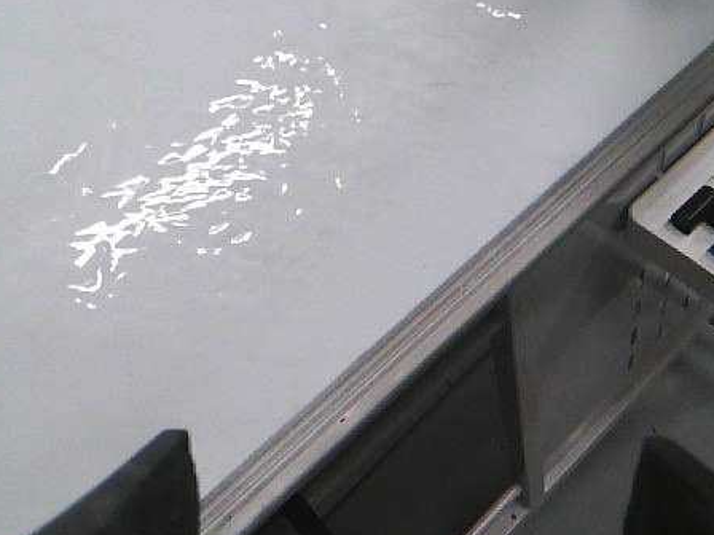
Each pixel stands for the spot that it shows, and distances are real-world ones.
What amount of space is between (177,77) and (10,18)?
49mm

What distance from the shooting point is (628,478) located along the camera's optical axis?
106.7 cm

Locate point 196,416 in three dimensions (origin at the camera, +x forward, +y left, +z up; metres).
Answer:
(0.265, 0.053, -0.049)

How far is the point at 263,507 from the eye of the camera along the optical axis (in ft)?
0.892

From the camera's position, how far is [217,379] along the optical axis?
10.51 inches

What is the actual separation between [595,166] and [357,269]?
114mm

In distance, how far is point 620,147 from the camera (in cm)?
32.6

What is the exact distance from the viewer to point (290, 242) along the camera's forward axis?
10.82 inches

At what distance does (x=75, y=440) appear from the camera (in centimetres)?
25.1

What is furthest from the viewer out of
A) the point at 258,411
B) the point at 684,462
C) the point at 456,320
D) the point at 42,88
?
the point at 456,320

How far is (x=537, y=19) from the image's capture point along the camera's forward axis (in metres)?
0.310

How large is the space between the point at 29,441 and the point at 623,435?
1.002 m

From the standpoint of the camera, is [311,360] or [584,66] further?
[584,66]

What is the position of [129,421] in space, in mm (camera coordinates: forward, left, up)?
(257, 72, -49)

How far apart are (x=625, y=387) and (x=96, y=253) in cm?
56.7

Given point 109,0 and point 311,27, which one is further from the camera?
point 311,27

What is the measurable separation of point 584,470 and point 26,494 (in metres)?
0.965

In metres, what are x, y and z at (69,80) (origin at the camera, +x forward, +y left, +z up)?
(0.246, 0.086, 0.057)

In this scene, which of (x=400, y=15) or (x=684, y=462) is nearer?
(x=684, y=462)

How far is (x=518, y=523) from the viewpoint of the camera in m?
0.662

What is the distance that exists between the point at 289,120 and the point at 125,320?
3.38 inches

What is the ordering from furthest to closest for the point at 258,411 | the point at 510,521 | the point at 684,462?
the point at 510,521 > the point at 258,411 > the point at 684,462

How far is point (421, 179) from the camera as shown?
0.963 feet
